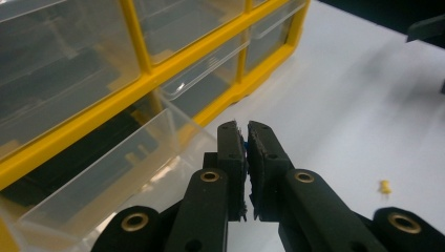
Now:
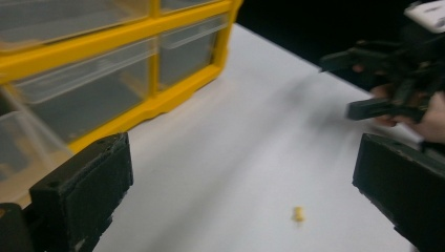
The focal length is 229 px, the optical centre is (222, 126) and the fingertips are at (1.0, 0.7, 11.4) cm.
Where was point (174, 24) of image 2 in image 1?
[262, 14]
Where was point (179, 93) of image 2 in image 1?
[260, 77]
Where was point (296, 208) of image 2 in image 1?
[382, 181]
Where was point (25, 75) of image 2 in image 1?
[166, 79]
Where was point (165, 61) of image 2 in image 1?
[250, 49]
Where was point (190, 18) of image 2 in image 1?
[274, 5]
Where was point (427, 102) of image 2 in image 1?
out of view
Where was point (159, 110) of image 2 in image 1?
[244, 94]
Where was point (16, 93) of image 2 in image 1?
[162, 94]
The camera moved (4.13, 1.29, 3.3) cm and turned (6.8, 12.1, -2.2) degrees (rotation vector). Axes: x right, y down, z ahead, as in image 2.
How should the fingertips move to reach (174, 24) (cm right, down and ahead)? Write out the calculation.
Match in image 1: (262, 14)
Lens distortion: small
With the camera's turn undone = (262, 14) rotated by (-6.8, -12.1, 2.2) degrees = (216, 48)
Shift in x = 216 - 174 = 42 px
Pixels from centre = 216 - 222 = -6 px
Depth = (focal length * move right - pixels from centre * move ahead) / shift = (229 * 4.13 - (-6) * 3.3) / 42 = (945.77 - (-19.8)) / 42 = 965.57 / 42 = 23.0 cm
Right of the camera = (x - centre x) * depth / focal length = (174 - 222) * 23.0 / 229 = -4.8 cm
Down from the camera = (y - centre y) * depth / focal length = (24 - 126) * 23.0 / 229 = -10.2 cm
Offset = (right, down, depth) - fingertips = (-4.8, -10.2, 23.0) - (1.0, 0.7, 11.4) = (-5.8, -10.9, 11.6) cm
Would closing now pinch that exact spot? no
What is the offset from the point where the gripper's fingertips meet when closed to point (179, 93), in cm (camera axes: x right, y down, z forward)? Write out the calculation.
Match in image 1: (260, 77)
Lens distortion: small
With the camera's turn undone = (260, 77) rotated by (-6.8, -12.1, 2.2) degrees = (212, 106)
Shift in x = 212 - 179 = 33 px
Pixels from centre = 212 - 222 = -10 px
Depth = (focal length * move right - pixels from centre * move ahead) / shift = (229 * 4.13 - (-10) * 3.3) / 33 = (945.77 - (-33)) / 33 = 978.77 / 33 = 29.7 cm
Right of the camera = (x - centre x) * depth / focal length = (179 - 222) * 29.7 / 229 = -5.6 cm
Down from the camera = (y - centre y) * depth / focal length = (93 - 126) * 29.7 / 229 = -4.3 cm
Offset = (right, down, depth) - fingertips = (-5.6, -4.3, 29.7) - (1.0, 0.7, 11.4) = (-6.6, -5.0, 18.3) cm
Would closing now pinch that exact spot? no
